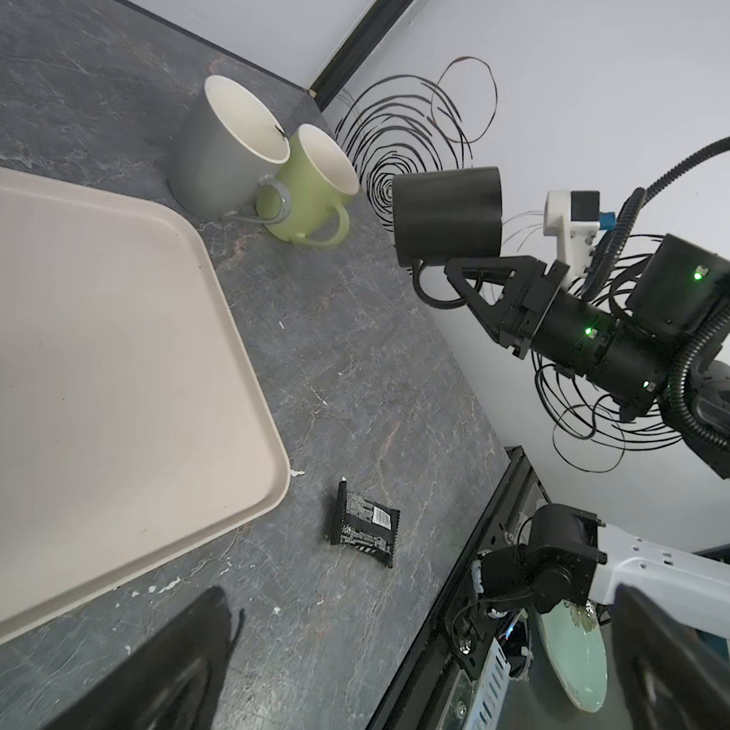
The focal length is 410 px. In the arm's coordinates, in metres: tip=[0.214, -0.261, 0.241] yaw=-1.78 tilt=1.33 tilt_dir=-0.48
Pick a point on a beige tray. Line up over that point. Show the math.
Beige tray: at (60, 432)
Spot straight below the gripper: (75, 702)
Error right in the image ≈ -0.068 m
Error up in the image ≈ 0.118 m
Image right, in the arm's axes = (cos(yaw), sin(yaw)) = (cos(-1.78), sin(-1.78)) = (-0.208, -0.978)
Image up, in the arm's axes = (-sin(yaw), cos(yaw)) = (0.978, -0.208)
Move = error right * image right + error up * image up = -0.068 * (-0.208, -0.978) + 0.118 * (0.978, -0.208) = (0.130, 0.042) m
Target = tip + move = (0.214, -0.261) + (0.130, 0.042) = (0.344, -0.219) m
Length of the move = sqrt(0.130^2 + 0.042^2) = 0.137 m
Lined up to begin with (within 0.02 m)? 0.137 >= 0.02, so no
